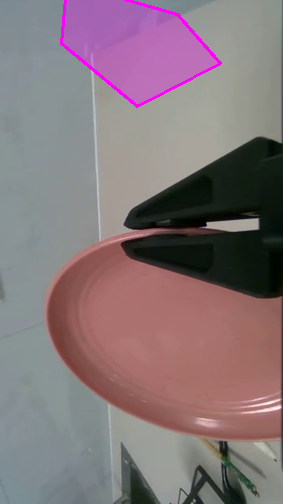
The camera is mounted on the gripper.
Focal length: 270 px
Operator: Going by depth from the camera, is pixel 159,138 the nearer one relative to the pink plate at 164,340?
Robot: nope
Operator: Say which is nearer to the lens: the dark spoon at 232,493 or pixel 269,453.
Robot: pixel 269,453
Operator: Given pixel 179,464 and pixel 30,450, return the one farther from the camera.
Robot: pixel 30,450
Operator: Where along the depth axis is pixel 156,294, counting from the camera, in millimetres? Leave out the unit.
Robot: 148
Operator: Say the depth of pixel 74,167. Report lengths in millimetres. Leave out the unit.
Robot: 630
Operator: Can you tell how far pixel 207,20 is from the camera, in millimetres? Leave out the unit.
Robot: 336
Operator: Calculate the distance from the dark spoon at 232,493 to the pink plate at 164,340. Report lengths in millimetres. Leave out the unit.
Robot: 541
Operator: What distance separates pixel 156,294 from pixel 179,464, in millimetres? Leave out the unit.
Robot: 745
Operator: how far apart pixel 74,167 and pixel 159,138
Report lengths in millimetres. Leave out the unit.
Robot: 259
